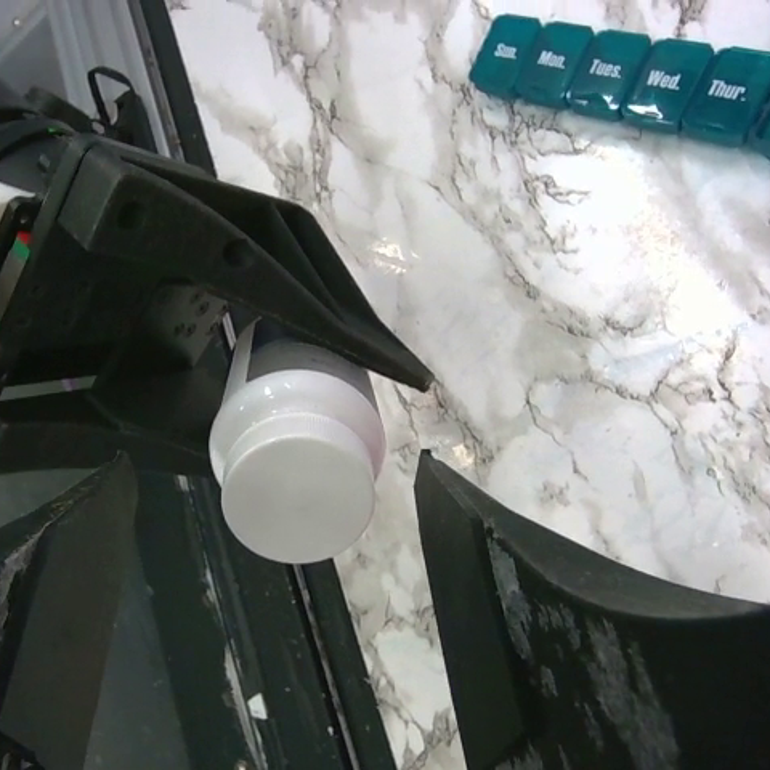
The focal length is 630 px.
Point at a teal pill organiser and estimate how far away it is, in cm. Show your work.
Position in the image: (605, 76)
Endpoints: (582, 61), (632, 82)
Span in the image = sqrt((632 - 582)**2 + (82 - 61)**2) = 54 px
True span ~ 2.8 cm
Depth = focal length * true span / span in the image = 630 * 2.8 / 54 = 32.7 cm
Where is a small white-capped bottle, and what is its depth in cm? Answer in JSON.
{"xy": [299, 437], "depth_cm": 15.0}
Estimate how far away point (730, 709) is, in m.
0.045
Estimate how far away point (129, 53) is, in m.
0.534
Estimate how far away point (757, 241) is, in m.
0.297
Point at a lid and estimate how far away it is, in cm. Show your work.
Position in the image: (299, 485)
Endpoints: (223, 488), (372, 488)
Span in the image = 372 - 223 = 149 px
True span ~ 3.7 cm
Depth = focal length * true span / span in the image = 630 * 3.7 / 149 = 15.6 cm
